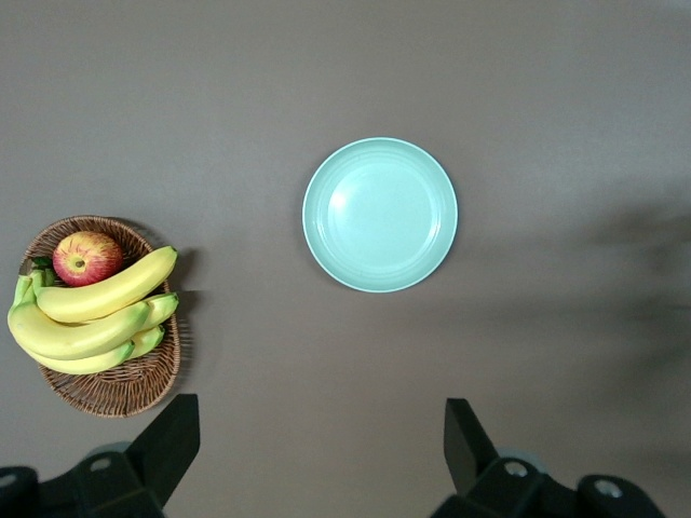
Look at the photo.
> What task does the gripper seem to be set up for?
It seems set up to move fruit between the basket and the plate.
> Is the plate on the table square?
No, it's round.
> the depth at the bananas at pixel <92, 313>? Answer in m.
0.50 metres.
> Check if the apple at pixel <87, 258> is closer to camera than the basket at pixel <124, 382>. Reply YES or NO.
YES.
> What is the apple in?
The apple is in a wicker basket, next to some bananas.
